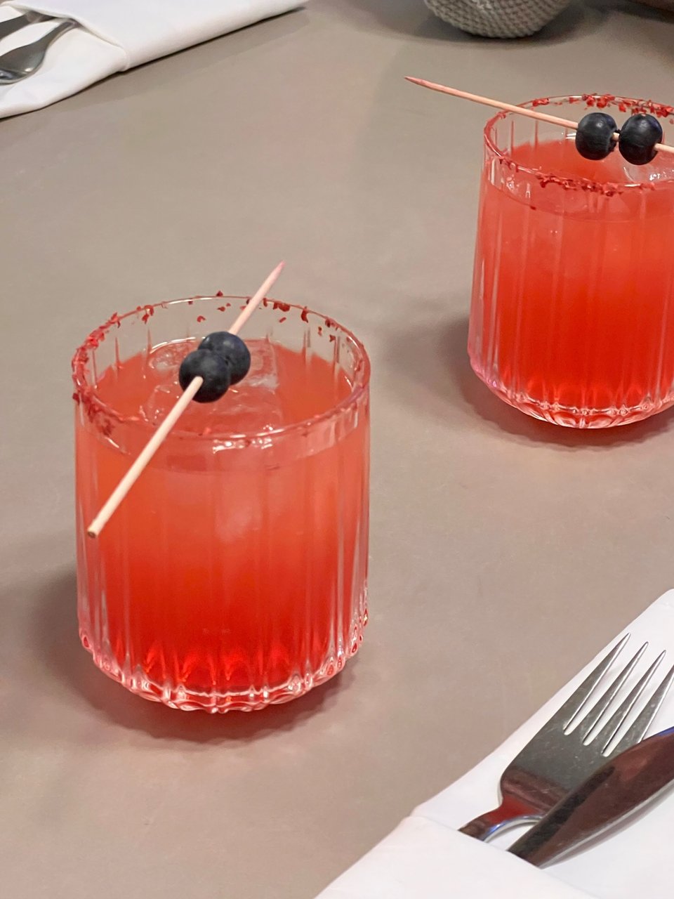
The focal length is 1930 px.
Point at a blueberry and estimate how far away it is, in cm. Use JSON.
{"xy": [206, 371], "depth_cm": 51.7}
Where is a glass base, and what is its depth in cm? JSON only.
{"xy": [225, 699], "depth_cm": 55.8}
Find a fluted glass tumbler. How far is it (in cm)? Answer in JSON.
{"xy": [224, 506], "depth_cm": 53.2}
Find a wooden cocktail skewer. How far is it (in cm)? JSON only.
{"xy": [170, 419], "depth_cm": 50.2}
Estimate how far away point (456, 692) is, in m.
0.587
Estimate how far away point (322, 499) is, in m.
0.547
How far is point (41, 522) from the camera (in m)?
0.660
